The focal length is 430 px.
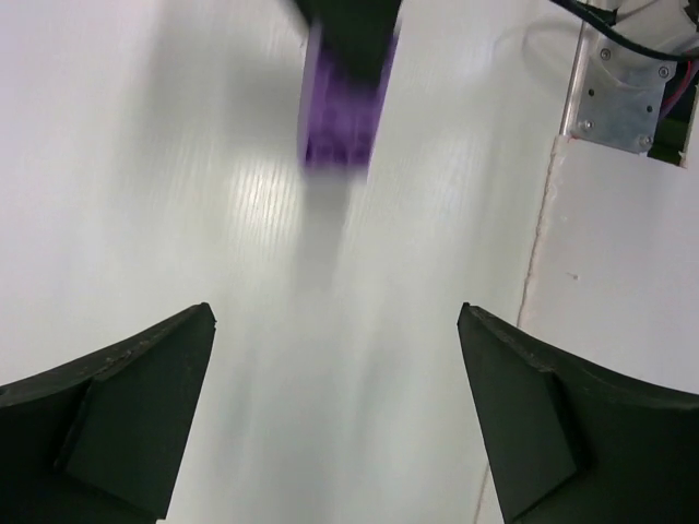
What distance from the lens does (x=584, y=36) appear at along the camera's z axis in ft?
1.237

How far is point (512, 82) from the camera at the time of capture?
372 millimetres

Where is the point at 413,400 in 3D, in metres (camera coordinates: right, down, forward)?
(0.052, 0.121, 0.375)

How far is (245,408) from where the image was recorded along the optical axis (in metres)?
0.354

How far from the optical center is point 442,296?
37.4 cm

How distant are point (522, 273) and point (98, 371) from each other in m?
0.360

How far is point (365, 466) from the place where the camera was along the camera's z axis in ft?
1.222

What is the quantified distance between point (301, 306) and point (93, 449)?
0.273 meters

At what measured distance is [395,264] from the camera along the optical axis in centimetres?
36.6

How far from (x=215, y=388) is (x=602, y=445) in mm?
330

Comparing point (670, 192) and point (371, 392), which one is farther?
point (670, 192)

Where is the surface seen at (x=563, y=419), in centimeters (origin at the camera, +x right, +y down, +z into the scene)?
(3.8, 2.9, 7.8)

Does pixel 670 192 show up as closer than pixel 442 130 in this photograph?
No

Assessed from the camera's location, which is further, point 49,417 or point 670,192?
point 670,192

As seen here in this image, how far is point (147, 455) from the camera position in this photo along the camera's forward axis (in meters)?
0.104

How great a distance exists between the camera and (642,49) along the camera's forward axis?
13.55 inches

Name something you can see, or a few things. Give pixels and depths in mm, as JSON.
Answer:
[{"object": "purple lego", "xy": [340, 120], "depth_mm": 167}]

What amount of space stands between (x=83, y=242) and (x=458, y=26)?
0.352 metres
